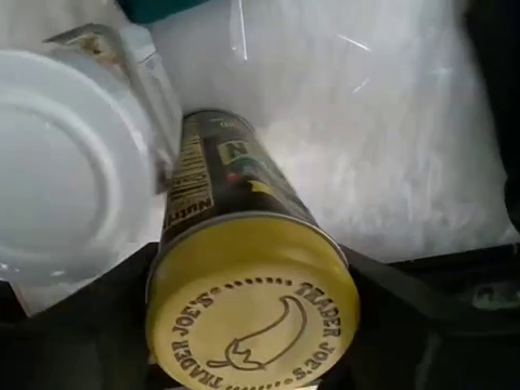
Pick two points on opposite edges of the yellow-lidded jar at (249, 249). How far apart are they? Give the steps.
Actual span ≈ 3.9 cm
Edge pixels: (159, 249), (340, 249)
Apparent span = 340 - 159 = 181 px
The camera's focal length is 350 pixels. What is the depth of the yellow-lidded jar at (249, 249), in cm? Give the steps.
Depth = focal length · actual span / apparent span = 350 · 3.9 / 181 = 7.5 cm
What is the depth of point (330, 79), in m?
0.16
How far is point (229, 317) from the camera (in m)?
0.07
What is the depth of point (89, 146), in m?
0.06
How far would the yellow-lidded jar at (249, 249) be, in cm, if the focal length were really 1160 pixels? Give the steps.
Depth = focal length · actual span / apparent span = 1160 · 3.9 / 181 = 25.0 cm
